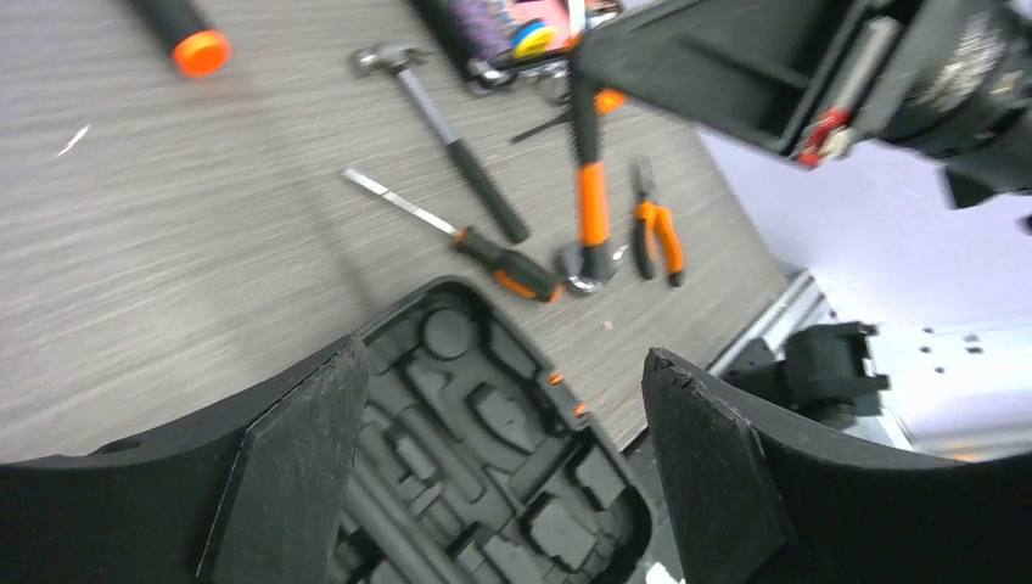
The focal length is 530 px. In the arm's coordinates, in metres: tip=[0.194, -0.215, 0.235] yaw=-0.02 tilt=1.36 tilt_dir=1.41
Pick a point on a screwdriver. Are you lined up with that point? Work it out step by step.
Screwdriver: pixel (532, 282)
Spot straight below the gripper: (316, 458)
Gap right in the picture ≈ 0.144 m
Gap up in the picture ≈ 0.148 m
Picture right, in the arm's axes = (cos(yaw), sin(yaw)) = (cos(-0.02), sin(-0.02)) = (1.000, -0.020)
Picture up, in the arm's axes = (-sin(yaw), cos(yaw)) = (0.020, 1.000)
Move = gap right × picture right + gap up × picture up = 0.144 × (1.000, -0.020) + 0.148 × (0.020, 1.000) = (0.147, 0.145) m
New position = tip + move = (0.194, -0.215) + (0.147, 0.145) = (0.341, -0.070) m
Distance to move = √(0.147² + 0.145²) = 0.206 m
Lined up (within 0.02 m)? 0.206 ≥ 0.02, so no
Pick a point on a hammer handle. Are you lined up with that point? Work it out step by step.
Hammer handle: pixel (514, 228)
Spot straight below the gripper: (316, 458)
Gap right in the picture ≈ 0.136 m
Gap up in the picture ≈ 0.206 m
Picture right, in the arm's axes = (cos(yaw), sin(yaw)) = (cos(-0.02), sin(-0.02)) = (1.000, -0.020)
Picture up, in the arm's axes = (-sin(yaw), cos(yaw)) = (0.020, 1.000)
Move = gap right × picture right + gap up × picture up = 0.136 × (1.000, -0.020) + 0.206 × (0.020, 1.000) = (0.140, 0.203) m
New position = tip + move = (0.194, -0.215) + (0.140, 0.203) = (0.334, -0.012) m
Distance to move = √(0.140² + 0.203²) = 0.247 m
Lined up (within 0.02 m)? 0.247 ≥ 0.02, so no
